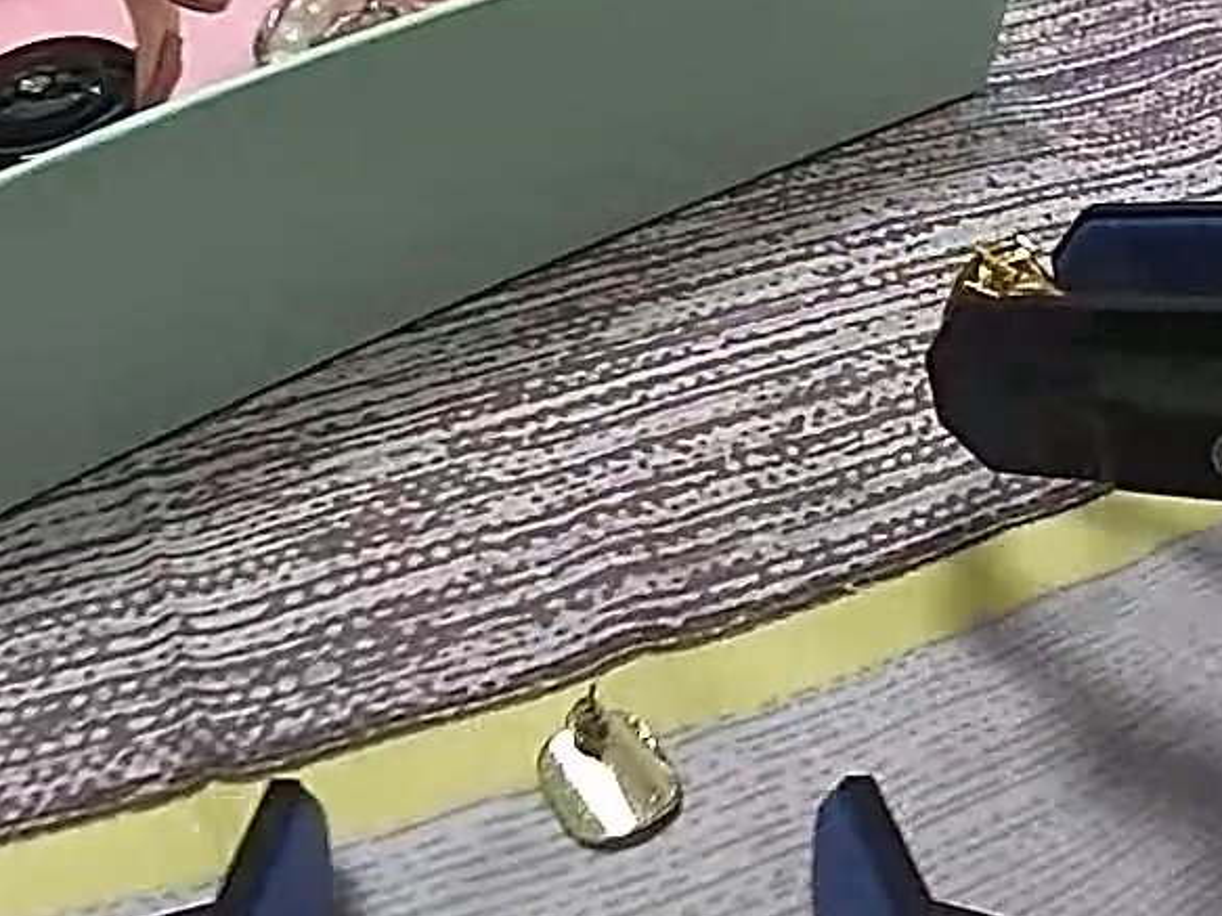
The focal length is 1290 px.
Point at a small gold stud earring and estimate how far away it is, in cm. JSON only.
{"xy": [613, 791], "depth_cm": 13.4}
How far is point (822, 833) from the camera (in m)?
0.121
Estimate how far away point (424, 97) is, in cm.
15.0
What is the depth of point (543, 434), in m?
0.166
